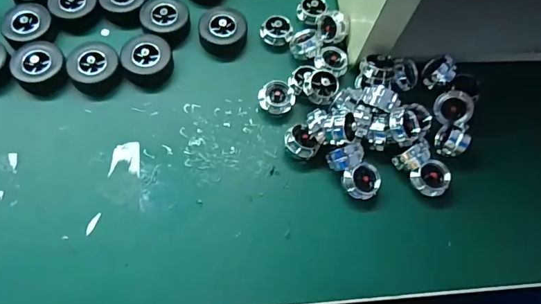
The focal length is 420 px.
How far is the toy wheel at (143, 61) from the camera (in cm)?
32.5
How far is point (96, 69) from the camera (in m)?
0.314
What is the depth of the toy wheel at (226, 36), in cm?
34.0
